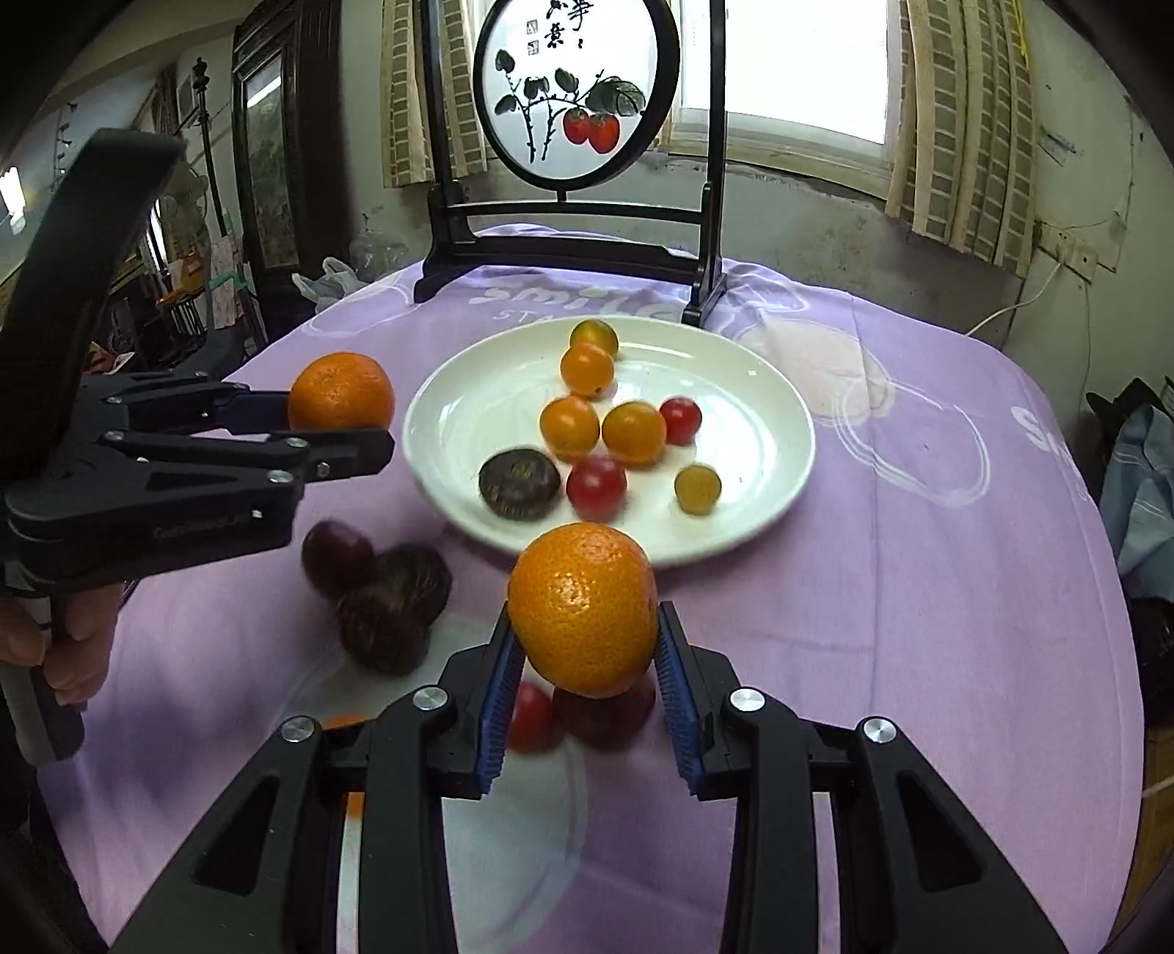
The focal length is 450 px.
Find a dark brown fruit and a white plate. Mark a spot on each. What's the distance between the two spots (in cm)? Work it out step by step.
Dark brown fruit: at (519, 481), depth ≈ 23.1 cm
White plate: at (483, 402), depth ≈ 31.8 cm
Difference across the image ≈ 7.4 cm
Depth difference = 31.8 - 23.1 = 8.7 cm
Distance = √(difference across the image² + depth difference²) = √(7.4² + 8.7²) = 11.4 cm
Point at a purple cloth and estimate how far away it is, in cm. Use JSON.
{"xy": [935, 584], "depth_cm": 20.0}
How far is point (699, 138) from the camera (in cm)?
76.0
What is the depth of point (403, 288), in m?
0.52
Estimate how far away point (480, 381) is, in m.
0.33
